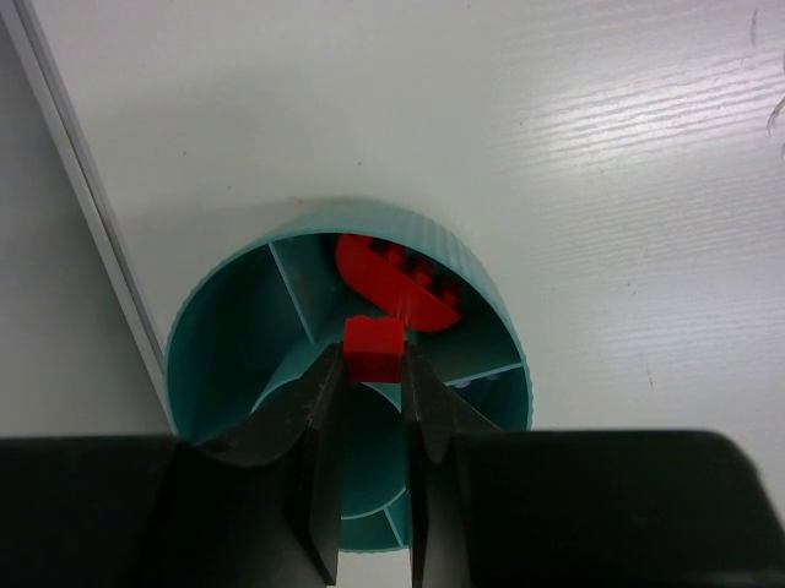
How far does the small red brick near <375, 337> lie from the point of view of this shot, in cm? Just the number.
14

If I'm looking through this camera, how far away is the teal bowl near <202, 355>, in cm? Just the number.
22

